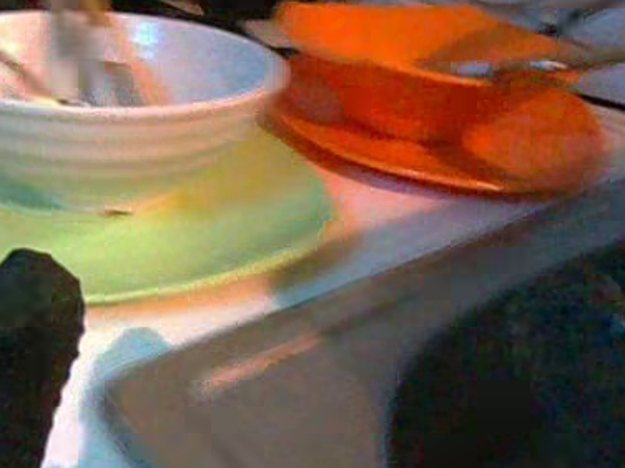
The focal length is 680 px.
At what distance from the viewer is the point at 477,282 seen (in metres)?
0.293

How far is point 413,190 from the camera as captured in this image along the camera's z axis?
364 millimetres

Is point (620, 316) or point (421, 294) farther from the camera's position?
point (421, 294)

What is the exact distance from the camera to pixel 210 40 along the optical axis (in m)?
0.340

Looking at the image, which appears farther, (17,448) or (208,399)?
(208,399)

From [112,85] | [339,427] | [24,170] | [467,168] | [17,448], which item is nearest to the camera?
[17,448]

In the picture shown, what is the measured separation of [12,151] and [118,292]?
0.068m

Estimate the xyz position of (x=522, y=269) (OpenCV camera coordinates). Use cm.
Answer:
(9.5, 1.7, 30.8)

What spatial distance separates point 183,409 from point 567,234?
0.748ft

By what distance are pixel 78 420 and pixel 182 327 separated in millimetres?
53

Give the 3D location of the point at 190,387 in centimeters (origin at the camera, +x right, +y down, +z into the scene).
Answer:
(-3.9, 5.0, 20.9)

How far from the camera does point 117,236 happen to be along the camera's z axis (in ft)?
0.894

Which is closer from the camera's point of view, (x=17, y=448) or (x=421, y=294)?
(x=17, y=448)

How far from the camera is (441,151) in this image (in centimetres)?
40.4

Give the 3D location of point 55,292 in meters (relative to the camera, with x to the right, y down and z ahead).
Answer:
(-0.034, 0.008, 0.086)

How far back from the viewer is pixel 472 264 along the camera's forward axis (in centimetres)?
30.4

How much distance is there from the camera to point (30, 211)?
0.280m

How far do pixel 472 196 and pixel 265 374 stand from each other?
189 mm

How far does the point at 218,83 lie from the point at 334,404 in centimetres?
17.8

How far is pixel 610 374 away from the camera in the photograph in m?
0.081

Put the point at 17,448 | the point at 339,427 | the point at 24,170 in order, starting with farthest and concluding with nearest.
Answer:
the point at 24,170 → the point at 339,427 → the point at 17,448

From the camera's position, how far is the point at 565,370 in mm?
89

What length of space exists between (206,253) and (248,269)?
1.09 inches
